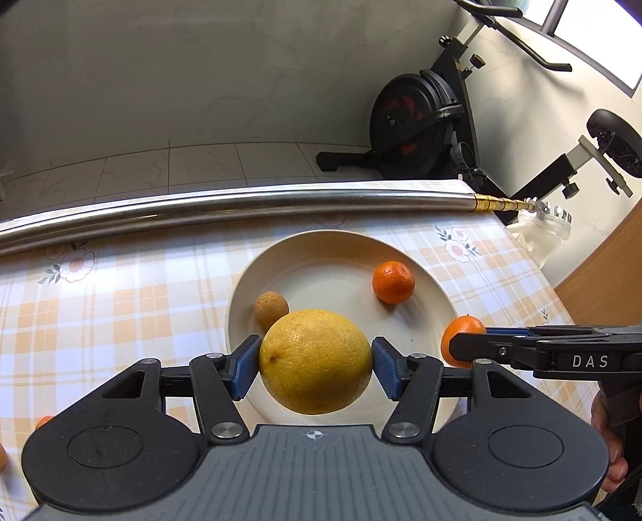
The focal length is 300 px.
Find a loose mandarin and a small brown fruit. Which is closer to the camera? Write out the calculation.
Loose mandarin: at (392, 281), depth ≈ 24.9 cm
Small brown fruit: at (271, 309), depth ≈ 21.1 cm
Depths: 21.1 < 24.9
Closer to the camera: small brown fruit
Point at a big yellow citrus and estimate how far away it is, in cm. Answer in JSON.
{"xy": [315, 361], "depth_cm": 11.7}
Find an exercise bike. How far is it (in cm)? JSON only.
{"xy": [421, 120], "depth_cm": 94.1}
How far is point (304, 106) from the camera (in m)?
1.189
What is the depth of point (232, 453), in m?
0.052
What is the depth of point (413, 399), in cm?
7.3
